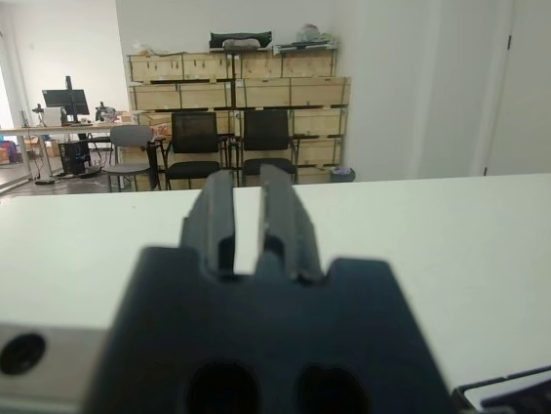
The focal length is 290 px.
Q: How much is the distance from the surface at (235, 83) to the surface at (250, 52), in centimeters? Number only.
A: 29.6
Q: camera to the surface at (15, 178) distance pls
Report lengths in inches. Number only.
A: 136.9
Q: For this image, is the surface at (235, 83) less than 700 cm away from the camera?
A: Yes
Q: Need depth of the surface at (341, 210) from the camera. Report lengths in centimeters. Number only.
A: 53.6
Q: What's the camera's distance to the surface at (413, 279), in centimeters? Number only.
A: 33.7
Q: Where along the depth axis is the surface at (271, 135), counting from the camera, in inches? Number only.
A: 102.0
